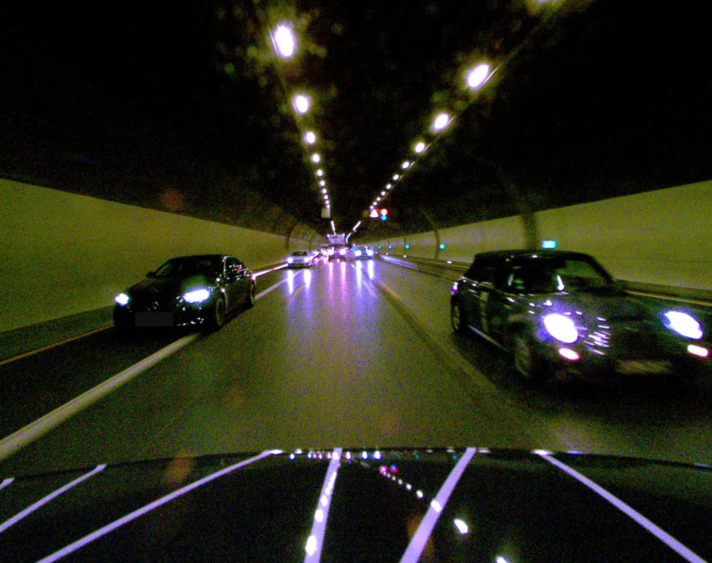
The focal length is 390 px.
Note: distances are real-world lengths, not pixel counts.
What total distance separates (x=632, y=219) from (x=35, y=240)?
17.5 m

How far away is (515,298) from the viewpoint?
5943mm

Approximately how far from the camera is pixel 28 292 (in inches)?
321

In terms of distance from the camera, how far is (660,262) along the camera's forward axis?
12816mm

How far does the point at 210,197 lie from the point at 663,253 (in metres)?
17.4

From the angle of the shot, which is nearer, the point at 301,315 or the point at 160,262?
the point at 301,315

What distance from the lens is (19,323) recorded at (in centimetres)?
774

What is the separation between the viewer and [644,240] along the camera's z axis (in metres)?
13.5

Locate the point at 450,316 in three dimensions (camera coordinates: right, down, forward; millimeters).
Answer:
(1655, 607, 7139)

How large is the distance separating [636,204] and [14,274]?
17.5 m

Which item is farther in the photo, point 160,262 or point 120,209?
point 160,262

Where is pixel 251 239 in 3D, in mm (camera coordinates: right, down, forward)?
(-7955, -3203, 29238)

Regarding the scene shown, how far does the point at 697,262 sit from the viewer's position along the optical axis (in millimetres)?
11513

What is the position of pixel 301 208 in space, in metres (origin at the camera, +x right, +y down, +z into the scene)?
(-6.29, -8.24, 43.75)

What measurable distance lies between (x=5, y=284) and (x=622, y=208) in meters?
17.8

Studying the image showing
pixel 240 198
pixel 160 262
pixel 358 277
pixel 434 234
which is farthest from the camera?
pixel 434 234

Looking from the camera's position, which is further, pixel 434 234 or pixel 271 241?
pixel 434 234

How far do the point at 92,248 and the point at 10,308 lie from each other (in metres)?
3.14

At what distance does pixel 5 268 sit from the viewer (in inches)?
301

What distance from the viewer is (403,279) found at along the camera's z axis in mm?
18755

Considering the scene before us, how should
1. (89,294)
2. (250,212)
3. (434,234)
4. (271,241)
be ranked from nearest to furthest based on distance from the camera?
1. (89,294)
2. (250,212)
3. (271,241)
4. (434,234)

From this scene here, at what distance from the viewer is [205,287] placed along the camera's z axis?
7811mm

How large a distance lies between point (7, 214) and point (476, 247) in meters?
27.3
